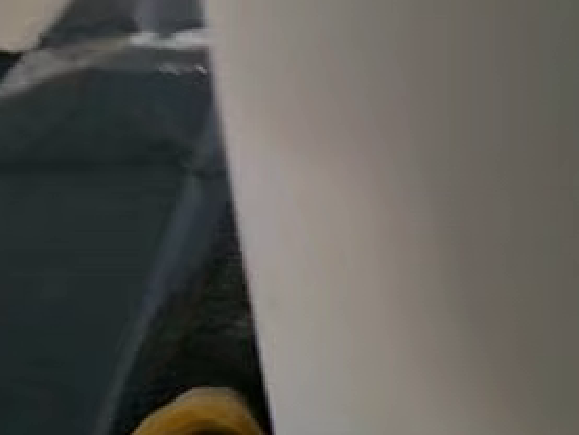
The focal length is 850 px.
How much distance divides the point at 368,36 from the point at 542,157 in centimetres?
1.3

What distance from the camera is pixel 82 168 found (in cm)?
50.2

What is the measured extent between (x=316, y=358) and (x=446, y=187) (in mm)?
21

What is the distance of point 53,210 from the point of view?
474 millimetres

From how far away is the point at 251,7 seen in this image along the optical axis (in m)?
0.054

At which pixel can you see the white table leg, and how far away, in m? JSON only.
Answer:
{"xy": [577, 32], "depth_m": 0.044}

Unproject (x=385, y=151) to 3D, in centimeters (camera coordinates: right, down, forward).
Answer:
(0.6, -0.4, 5.3)

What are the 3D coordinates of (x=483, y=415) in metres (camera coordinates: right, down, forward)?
(0.015, 0.015, 0.063)

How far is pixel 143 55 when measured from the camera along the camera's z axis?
0.602 m

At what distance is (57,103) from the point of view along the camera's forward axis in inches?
22.16

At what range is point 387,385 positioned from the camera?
65 mm

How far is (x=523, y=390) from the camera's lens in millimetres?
61

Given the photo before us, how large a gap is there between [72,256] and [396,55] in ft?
1.345

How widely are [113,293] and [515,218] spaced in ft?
1.241

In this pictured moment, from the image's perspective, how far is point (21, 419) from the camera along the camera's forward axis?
1.199 feet
